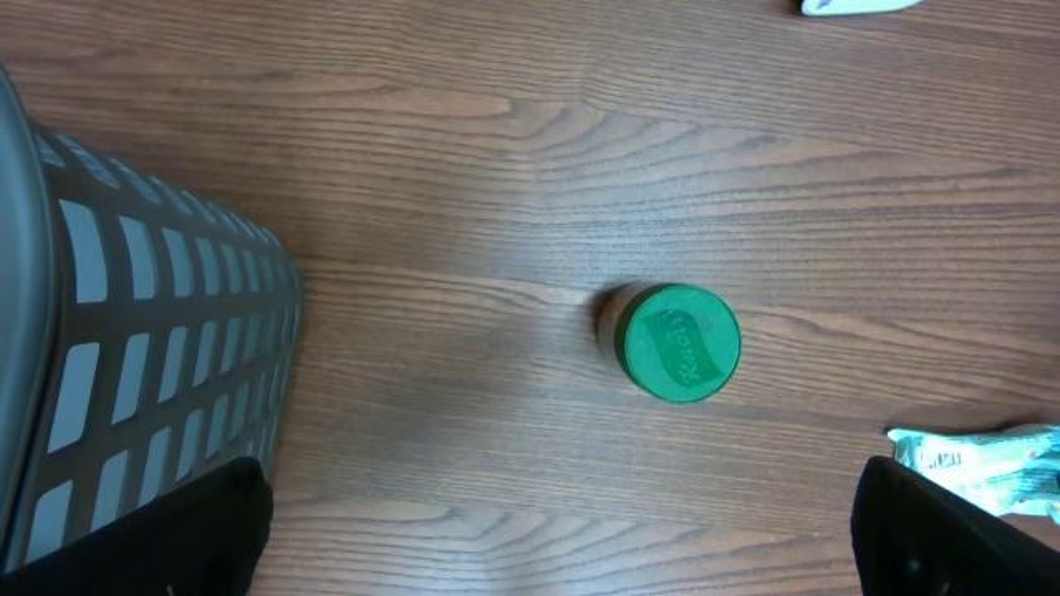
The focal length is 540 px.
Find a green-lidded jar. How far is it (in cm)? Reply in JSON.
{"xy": [668, 328], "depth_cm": 29.3}
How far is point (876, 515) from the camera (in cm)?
8.6
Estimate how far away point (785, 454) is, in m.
0.387
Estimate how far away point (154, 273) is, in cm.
15.9
